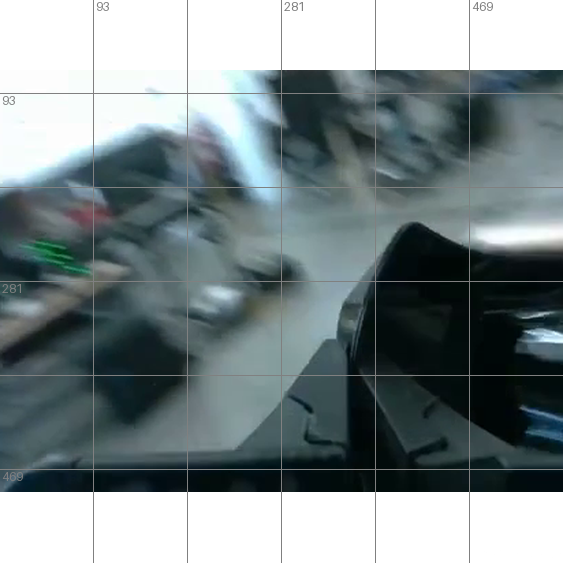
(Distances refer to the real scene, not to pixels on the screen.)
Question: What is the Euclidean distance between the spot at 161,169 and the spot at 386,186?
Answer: Roughly 2.33 metres in a straight line.

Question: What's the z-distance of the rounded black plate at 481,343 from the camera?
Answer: It's roughly 0.13 metres from the lens.

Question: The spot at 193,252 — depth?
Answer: That's 4.17 metres.

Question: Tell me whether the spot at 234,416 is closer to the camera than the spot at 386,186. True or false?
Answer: true

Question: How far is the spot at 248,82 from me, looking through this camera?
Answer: Maybe 4.25 metres.

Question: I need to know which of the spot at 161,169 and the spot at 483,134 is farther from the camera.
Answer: Looks like the spot at 483,134.

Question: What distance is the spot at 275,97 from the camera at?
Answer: About 4.32 metres.

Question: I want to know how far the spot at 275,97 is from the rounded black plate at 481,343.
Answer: Close to 4.56 metres.

